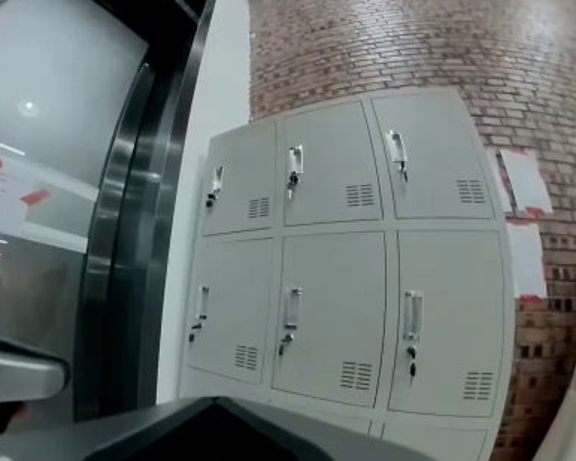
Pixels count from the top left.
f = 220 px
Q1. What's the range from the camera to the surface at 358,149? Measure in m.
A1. Approx. 0.676m.

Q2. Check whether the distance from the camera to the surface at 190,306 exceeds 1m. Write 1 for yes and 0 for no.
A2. 0

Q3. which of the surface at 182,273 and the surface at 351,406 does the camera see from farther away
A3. The surface at 182,273.

